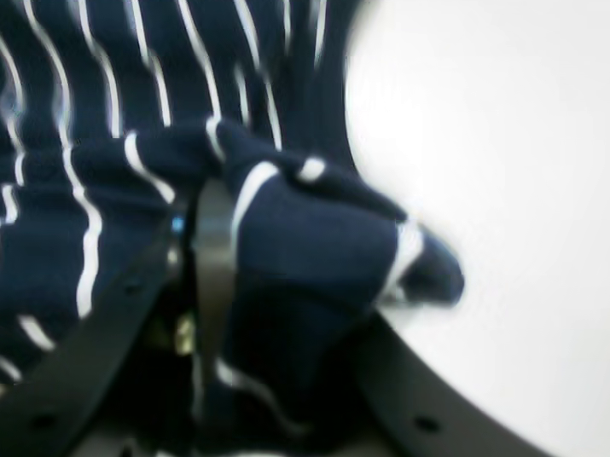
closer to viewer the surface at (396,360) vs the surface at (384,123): the surface at (396,360)
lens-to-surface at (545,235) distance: 25.1 centimeters
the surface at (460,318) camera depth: 24.9 centimeters
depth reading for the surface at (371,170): 24.7 centimeters
